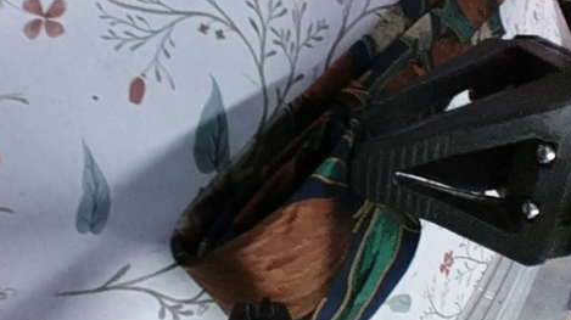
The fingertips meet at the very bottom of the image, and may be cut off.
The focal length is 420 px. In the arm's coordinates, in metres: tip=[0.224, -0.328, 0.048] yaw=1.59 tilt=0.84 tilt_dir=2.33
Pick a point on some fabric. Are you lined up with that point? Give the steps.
Fabric: at (278, 230)
Going straight down, the gripper lands at: (204, 290)
Error right in the picture ≈ 0.011 m
Error up in the picture ≈ 0.020 m
Picture right, in the arm's axes = (cos(yaw), sin(yaw)) = (cos(1.59), sin(1.59)) = (-0.019, 1.000)
Picture up, in the arm's axes = (-sin(yaw), cos(yaw)) = (-1.000, -0.019)
Move = error right · picture right + error up · picture up = 0.011 · (-0.019, 1.000) + 0.020 · (-1.000, -0.019) = (-0.020, 0.011) m
Goal = tip + move = (0.224, -0.328) + (-0.020, 0.011) = (0.204, -0.317) m
Distance to move = √((-0.020)² + 0.011²) = 0.023 m
Lined up (within 0.02 m)? 0.023 ≥ 0.02, so no
